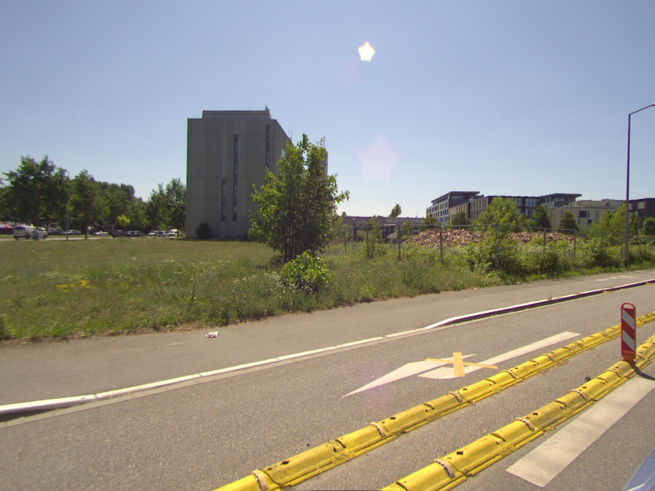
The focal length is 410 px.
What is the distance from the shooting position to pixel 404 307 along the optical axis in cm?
853

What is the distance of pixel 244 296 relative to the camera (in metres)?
8.12

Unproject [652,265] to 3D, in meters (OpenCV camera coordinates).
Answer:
(19.65, 1.16, 23.68)

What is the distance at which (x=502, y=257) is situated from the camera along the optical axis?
14096 millimetres

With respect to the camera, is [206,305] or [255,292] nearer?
[206,305]

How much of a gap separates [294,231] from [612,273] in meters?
14.5

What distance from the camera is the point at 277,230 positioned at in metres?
16.1

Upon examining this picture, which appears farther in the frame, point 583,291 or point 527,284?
point 527,284

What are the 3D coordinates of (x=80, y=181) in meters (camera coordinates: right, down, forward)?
(-36.40, -9.14, 61.64)

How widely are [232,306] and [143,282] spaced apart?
4103 millimetres

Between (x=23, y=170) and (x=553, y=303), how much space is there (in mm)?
61822

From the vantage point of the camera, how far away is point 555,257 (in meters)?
16.7

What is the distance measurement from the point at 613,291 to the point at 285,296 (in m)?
10.8

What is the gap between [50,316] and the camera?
19.5ft

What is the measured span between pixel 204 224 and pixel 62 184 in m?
26.1

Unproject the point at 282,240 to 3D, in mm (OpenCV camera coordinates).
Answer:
(-1782, -203, 16286)

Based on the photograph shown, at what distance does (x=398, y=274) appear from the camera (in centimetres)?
1199

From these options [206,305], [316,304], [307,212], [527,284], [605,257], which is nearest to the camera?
[206,305]

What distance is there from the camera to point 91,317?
6.52 metres

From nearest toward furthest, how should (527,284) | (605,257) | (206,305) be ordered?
(206,305) < (527,284) < (605,257)

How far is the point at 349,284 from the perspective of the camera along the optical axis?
9.81m

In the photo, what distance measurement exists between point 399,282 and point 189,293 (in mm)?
5187

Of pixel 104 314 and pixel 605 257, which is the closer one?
pixel 104 314
